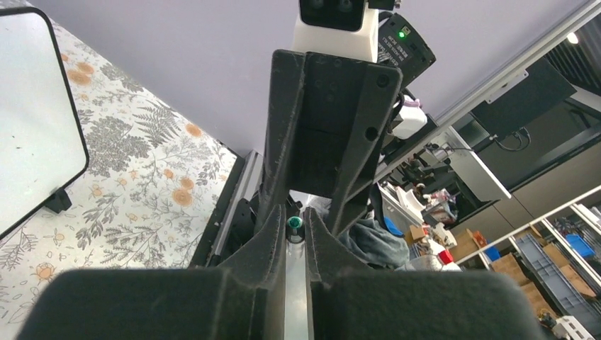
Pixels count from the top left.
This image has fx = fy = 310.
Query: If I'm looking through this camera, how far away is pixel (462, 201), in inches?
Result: Around 176.3 inches.
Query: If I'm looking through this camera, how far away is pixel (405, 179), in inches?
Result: Around 58.3 inches.
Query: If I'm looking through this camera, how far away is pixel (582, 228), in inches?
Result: Around 135.6 inches.
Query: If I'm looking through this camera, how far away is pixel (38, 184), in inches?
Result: Around 14.1 inches.
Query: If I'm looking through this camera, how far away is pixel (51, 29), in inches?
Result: Around 13.5 inches.
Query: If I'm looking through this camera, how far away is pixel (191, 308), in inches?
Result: Around 1.2 inches.
